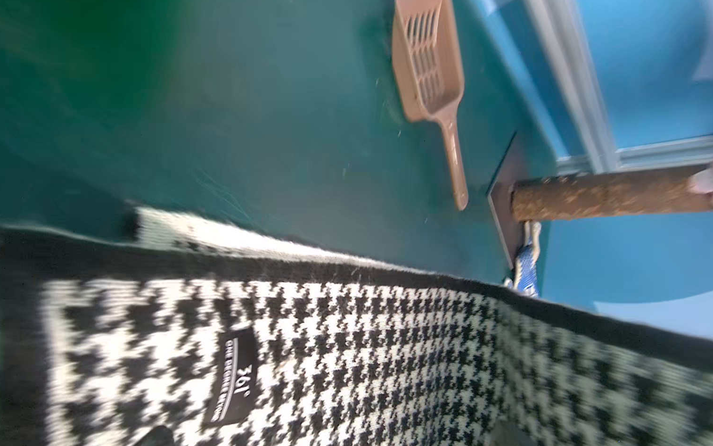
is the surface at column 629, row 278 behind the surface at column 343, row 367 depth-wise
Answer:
yes
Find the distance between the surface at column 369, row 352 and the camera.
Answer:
0.269 m
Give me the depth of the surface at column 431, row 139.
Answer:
0.337 m
